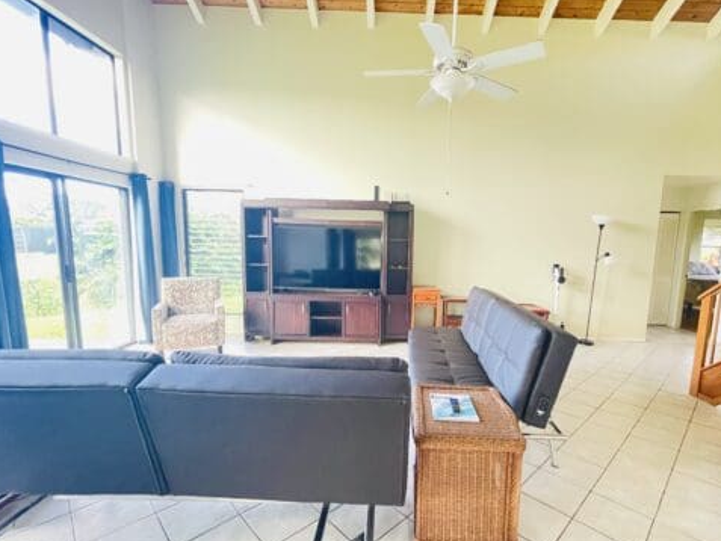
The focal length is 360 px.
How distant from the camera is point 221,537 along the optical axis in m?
1.74

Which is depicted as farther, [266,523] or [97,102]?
[97,102]

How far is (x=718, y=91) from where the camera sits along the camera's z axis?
4350mm

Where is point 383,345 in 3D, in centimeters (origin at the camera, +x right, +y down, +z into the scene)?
(32, 99, 470)

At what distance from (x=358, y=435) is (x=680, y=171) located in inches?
225

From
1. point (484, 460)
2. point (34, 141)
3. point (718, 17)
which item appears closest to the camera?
point (484, 460)

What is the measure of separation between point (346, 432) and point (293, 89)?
4.78 meters

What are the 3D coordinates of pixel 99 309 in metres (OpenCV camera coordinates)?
(-2.92, 0.46, 4.45)

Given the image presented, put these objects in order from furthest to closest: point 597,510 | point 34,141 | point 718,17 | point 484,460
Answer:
1. point 718,17
2. point 34,141
3. point 597,510
4. point 484,460

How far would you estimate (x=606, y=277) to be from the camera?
4.75m

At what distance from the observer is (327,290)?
15.7 feet

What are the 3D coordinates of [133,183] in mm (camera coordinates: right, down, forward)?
(-2627, -1005, 4656)

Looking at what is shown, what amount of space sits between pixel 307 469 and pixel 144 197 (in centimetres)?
440

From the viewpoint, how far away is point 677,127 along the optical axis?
445 cm

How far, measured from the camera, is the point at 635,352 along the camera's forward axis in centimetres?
426

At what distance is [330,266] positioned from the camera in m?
4.78

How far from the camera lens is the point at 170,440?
1355 millimetres

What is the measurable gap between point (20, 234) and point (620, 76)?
22.3 feet

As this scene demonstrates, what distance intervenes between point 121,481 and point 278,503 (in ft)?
2.65

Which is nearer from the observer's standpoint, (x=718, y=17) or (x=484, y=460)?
(x=484, y=460)

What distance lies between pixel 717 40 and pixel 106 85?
7.47 meters

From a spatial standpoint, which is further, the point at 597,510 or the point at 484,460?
the point at 597,510

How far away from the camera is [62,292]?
392cm
